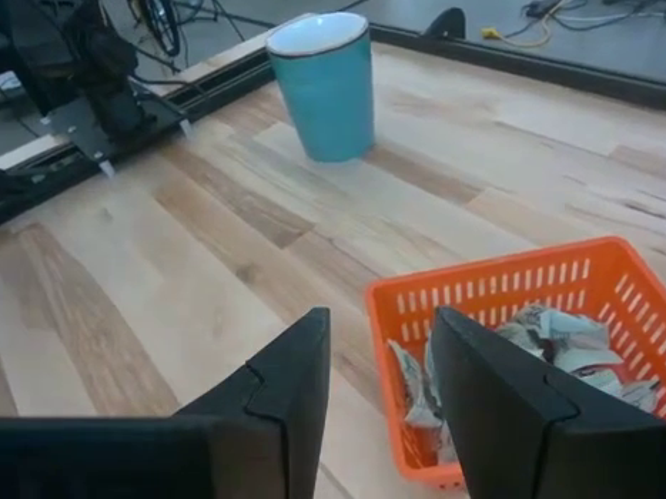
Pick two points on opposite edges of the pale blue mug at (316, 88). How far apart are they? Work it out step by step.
True size: about 8.3 cm
Endpoints: (282, 92), (370, 84)
Apparent size = sqrt((370 - 282)^2 + (92 - 84)^2) = 88 px
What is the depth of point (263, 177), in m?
0.479
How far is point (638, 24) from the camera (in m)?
2.531
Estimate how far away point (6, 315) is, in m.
0.397
